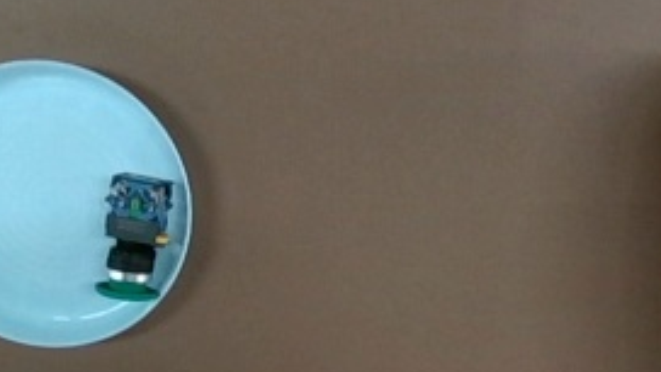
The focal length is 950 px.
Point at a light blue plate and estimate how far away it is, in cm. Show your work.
Position in the image: (15, 154)
Endpoints: (44, 62), (44, 346)
Size in the image = 346 - 62 = 284 px
Actual size ≈ 18.4 cm
Distance from the camera = focal length · actual size / size in the image = 950 · 18.4 / 284 = 61.5 cm
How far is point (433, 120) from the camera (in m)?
0.612
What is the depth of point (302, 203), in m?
0.618
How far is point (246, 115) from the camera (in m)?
0.606
